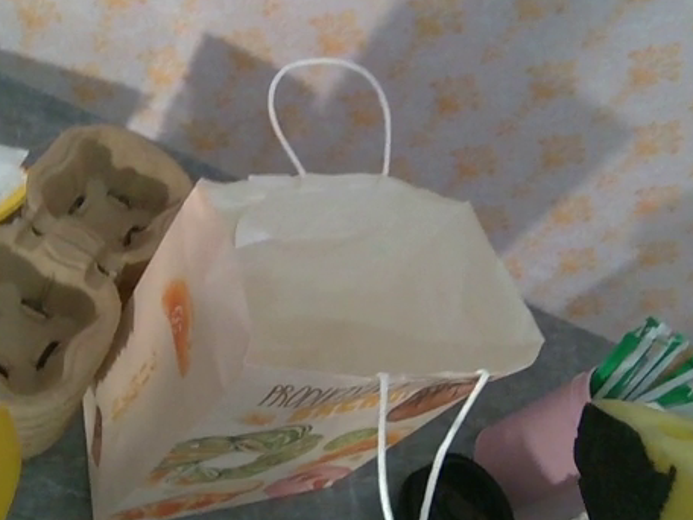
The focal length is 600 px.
Prompt: If the gripper's lateral error is its position minus the cardboard cup carrier's, with leftward positive in the camera view, is that error negative or positive?
Response: negative

Prompt: If the camera wanted to lean toward the cardboard cup carrier, which way would it lean, left or right?
Response: left

